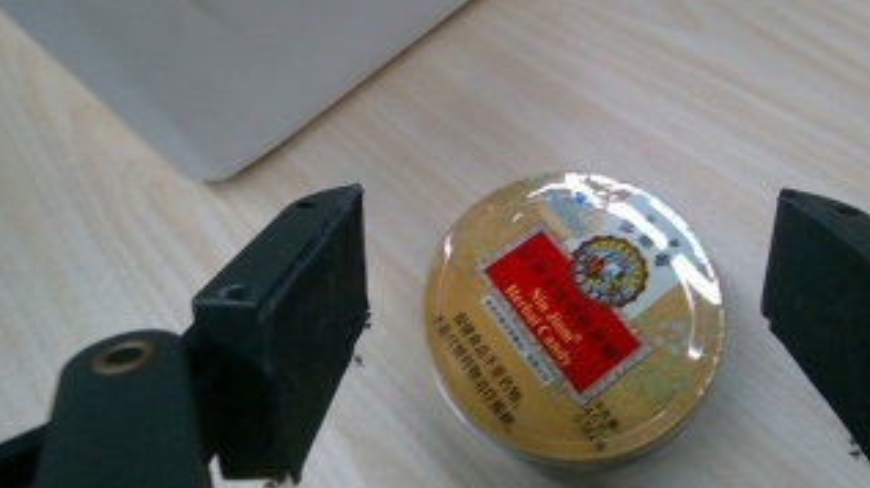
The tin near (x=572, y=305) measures 6.6 cm across.
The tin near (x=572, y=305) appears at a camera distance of 13.6 cm.
